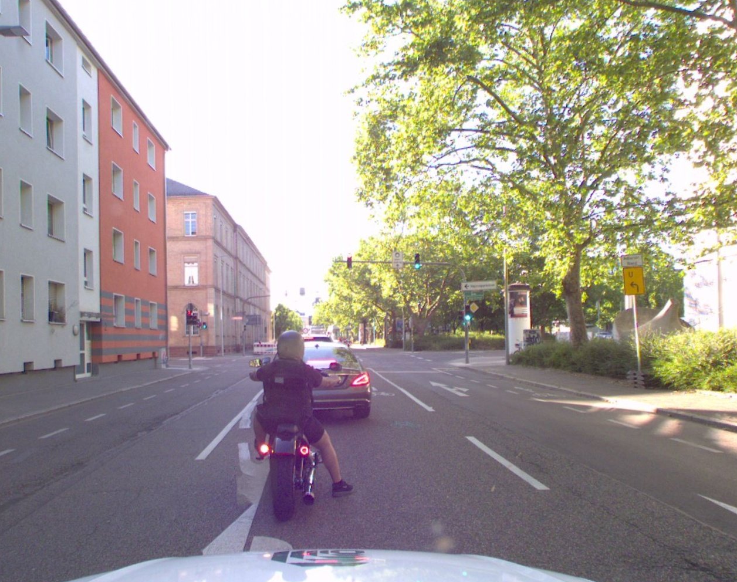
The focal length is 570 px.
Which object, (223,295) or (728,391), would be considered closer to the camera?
(728,391)

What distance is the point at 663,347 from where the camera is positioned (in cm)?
1561

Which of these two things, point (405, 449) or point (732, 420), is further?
point (732, 420)

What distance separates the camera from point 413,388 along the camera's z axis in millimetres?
16685

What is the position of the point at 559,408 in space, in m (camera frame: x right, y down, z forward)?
(3.87, 2.44, 12.11)

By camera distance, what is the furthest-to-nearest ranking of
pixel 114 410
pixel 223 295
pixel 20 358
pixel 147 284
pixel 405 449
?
pixel 223 295
pixel 147 284
pixel 20 358
pixel 114 410
pixel 405 449

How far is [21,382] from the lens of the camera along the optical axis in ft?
50.7

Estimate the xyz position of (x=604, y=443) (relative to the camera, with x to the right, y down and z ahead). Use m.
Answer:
(3.25, 2.13, 8.21)

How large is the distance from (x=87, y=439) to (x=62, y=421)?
2433 mm

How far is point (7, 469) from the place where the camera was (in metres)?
6.56

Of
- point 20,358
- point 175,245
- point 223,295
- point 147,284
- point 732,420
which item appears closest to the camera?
point 732,420

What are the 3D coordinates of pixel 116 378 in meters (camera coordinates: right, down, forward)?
(-9.91, 3.39, 21.13)

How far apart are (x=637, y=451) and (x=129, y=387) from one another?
1540 cm

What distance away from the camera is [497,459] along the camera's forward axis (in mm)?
7046

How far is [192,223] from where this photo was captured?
158 feet

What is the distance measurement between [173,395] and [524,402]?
30.9 feet

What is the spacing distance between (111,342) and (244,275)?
43134mm

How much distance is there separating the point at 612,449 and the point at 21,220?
54.2 feet

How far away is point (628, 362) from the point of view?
16.8 m

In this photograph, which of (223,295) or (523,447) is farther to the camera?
(223,295)

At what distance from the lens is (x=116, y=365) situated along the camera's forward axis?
23055mm

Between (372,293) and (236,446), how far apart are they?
62.5 meters

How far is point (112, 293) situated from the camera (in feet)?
74.1
